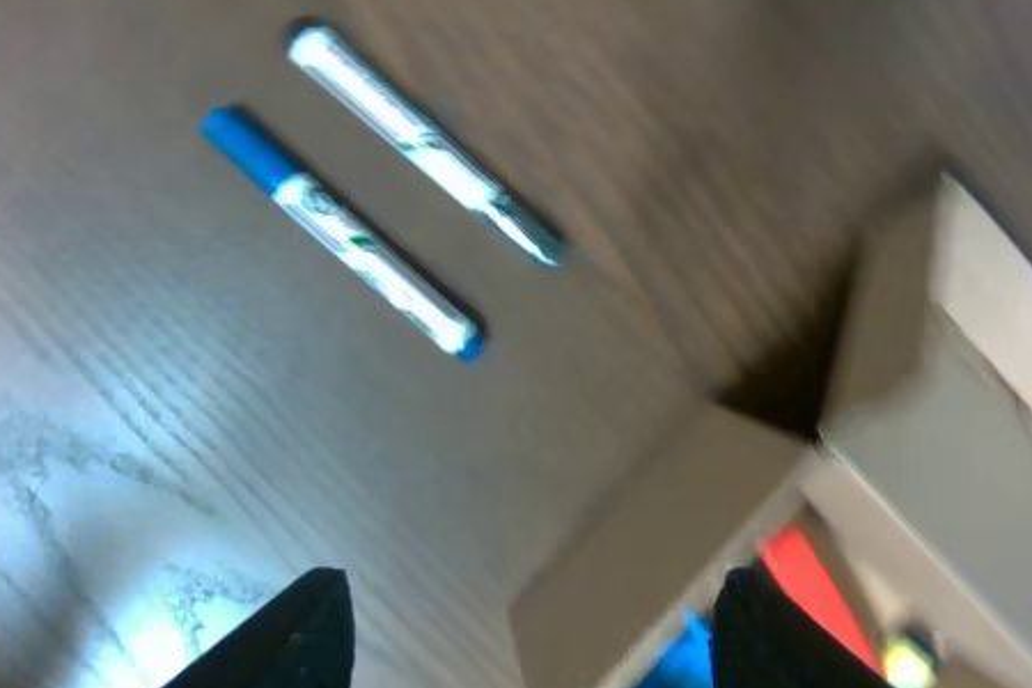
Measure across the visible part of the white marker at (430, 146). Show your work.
Physical span ≈ 13.9 cm
Edge pixels: (294, 30), (560, 256)
Apparent span = √((560 − 294)² + (256 − 30)²) = 349 px
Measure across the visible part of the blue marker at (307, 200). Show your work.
Physical span ≈ 14.0 cm
Edge pixels: (211, 111), (475, 356)
Apparent span = √((475 − 211)² + (356 − 111)²) = 360 px
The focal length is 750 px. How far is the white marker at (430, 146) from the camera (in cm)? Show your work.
Depth = focal length × physical span / apparent span = 750 × 13.9 / 349 = 29.9 cm
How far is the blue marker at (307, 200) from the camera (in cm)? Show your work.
Depth = focal length × physical span / apparent span = 750 × 14.0 / 360 = 29.2 cm
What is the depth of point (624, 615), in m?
0.260
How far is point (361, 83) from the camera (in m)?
0.290
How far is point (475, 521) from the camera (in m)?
0.331
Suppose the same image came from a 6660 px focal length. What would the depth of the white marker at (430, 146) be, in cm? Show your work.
Depth = focal length × physical span / apparent span = 6660 × 13.9 / 349 = 265.3 cm
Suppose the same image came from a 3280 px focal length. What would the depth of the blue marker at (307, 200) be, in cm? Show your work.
Depth = focal length × physical span / apparent span = 3280 × 14.0 / 360 = 127.6 cm
